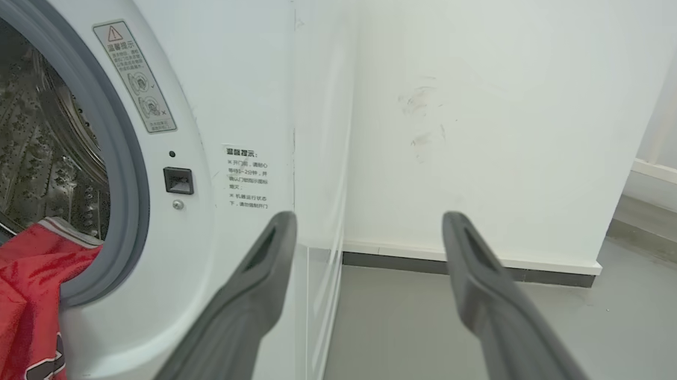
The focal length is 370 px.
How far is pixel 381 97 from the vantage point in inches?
33.56

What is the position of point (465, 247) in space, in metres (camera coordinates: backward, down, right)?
(-0.095, 0.015, 0.033)

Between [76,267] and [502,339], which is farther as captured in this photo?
[76,267]

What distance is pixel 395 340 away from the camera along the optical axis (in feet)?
2.57

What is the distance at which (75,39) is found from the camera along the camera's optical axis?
10.93 inches

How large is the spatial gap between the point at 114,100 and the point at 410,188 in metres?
0.73

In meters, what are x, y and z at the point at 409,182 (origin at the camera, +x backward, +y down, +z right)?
(-0.919, -0.021, 0.179)

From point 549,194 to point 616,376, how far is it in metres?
0.42

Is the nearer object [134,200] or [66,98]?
[134,200]

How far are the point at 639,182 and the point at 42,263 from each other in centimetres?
176.4

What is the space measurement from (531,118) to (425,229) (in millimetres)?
370

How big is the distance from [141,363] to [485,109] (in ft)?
2.59

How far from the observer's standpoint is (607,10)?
72.1cm

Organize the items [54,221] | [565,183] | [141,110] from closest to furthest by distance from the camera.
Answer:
[141,110] → [54,221] → [565,183]

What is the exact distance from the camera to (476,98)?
824 mm

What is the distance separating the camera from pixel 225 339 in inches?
2.84

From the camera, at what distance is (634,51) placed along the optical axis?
29.18 inches

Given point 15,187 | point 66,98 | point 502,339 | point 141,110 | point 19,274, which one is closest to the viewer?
point 502,339

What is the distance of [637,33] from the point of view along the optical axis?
2.387 feet

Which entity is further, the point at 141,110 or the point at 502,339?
the point at 141,110

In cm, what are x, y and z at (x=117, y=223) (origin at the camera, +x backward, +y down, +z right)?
(-33.6, 3.0, -19.4)

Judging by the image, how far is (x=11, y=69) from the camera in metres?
0.64

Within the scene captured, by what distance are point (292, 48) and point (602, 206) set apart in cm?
94.7
